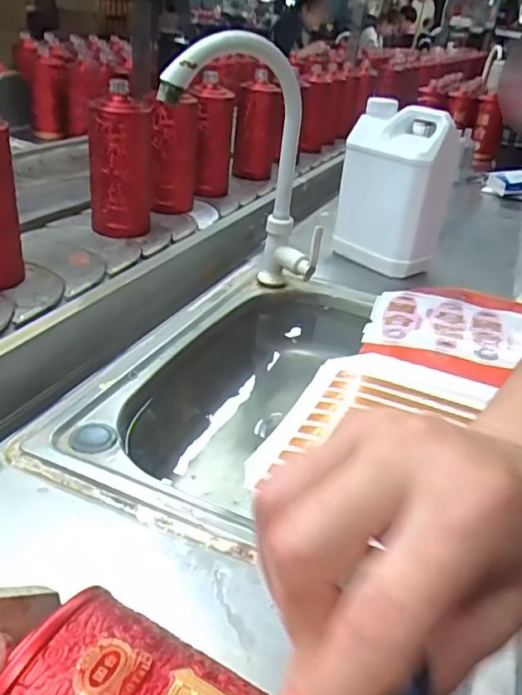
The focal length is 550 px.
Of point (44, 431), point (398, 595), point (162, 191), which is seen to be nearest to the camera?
point (398, 595)

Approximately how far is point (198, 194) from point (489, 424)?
0.872 metres

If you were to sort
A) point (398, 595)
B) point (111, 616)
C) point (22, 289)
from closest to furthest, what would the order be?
point (398, 595) < point (111, 616) < point (22, 289)

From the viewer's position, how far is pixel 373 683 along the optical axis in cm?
12.6

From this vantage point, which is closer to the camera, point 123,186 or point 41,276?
point 41,276

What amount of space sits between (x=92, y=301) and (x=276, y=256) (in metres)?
0.259

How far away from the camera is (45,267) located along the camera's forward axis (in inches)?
27.44

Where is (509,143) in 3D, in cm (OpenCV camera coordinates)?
(87.0, -71.6, 193.5)

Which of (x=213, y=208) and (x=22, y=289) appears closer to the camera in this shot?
(x=22, y=289)

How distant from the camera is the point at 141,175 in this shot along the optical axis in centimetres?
79.4

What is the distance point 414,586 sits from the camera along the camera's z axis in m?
0.131

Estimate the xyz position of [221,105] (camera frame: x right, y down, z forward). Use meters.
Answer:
(-0.071, -0.435, 0.991)

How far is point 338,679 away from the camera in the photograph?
5.06 inches

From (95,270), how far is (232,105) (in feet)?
1.610

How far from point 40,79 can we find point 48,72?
0.117 feet

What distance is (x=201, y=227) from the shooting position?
89.6cm

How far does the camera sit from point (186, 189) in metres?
0.923

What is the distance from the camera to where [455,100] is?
6.332 feet

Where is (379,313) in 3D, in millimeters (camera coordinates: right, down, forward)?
(168, -49, 781)

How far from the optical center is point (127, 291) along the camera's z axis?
2.140ft

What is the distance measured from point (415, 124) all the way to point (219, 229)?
33.9 centimetres

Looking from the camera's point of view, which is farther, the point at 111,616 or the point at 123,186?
the point at 123,186

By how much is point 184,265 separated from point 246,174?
0.464 meters
